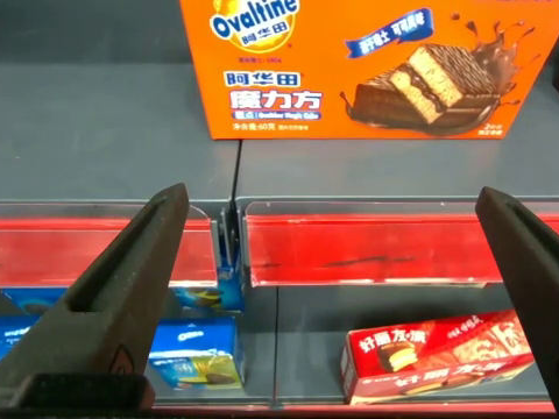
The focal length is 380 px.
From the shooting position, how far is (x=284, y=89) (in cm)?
20.2

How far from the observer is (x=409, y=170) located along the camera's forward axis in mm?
207

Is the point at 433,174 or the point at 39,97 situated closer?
the point at 433,174

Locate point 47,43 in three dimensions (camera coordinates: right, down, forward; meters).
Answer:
(-0.176, -0.127, 0.302)

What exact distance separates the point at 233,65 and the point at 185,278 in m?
0.118

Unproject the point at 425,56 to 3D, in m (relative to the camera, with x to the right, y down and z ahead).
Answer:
(0.073, -0.076, 0.184)

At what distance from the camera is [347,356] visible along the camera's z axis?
464 mm

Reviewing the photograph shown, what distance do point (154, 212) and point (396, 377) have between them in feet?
1.354

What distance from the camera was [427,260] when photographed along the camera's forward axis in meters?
0.202

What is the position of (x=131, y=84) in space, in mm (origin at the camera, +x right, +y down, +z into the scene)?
(-100, -85, 266)

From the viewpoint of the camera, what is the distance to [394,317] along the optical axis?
566 millimetres

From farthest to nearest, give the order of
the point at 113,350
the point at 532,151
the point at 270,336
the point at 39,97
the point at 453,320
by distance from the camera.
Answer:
1. the point at 270,336
2. the point at 453,320
3. the point at 39,97
4. the point at 532,151
5. the point at 113,350

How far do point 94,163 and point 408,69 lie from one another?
18.0 cm

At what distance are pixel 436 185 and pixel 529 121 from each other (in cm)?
9.2

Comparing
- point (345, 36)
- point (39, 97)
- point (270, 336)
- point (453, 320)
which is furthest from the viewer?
point (270, 336)

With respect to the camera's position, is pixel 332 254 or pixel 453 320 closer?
pixel 332 254

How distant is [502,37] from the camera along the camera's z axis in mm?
174

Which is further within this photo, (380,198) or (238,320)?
(238,320)

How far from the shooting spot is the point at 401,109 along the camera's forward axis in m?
0.208

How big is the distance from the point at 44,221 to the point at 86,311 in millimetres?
147

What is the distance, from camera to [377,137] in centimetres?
22.4

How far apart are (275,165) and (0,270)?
159 millimetres

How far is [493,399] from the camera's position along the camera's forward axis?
18.88 inches
